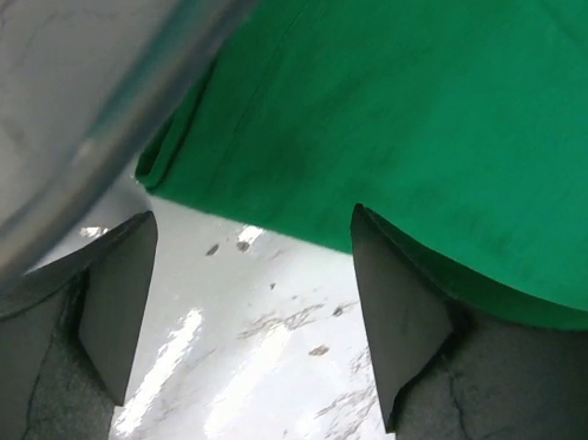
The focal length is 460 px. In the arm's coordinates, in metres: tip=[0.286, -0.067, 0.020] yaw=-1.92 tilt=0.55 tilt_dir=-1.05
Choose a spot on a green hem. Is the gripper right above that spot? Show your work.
Green hem: at (313, 230)
Going straight down, the gripper lands at: (236, 202)
Error right in the picture ≈ 0.032 m
Error up in the picture ≈ -0.021 m
Picture right, in the arm's axes = (cos(yaw), sin(yaw)) = (cos(-1.92), sin(-1.92)) = (-0.342, -0.940)
Picture up, in the arm's axes = (-sin(yaw), cos(yaw)) = (0.940, -0.342)
Move = error right * picture right + error up * picture up = 0.032 * (-0.342, -0.940) + (-0.021) * (0.940, -0.342) = (-0.031, -0.023) m
New position = tip + move = (0.286, -0.067) + (-0.031, -0.023) = (0.255, -0.090) m
Length of the move = sqrt((-0.031)^2 + (-0.023)^2) = 0.039 m
Lined up (within 0.02 m)? 0.039 >= 0.02, so no
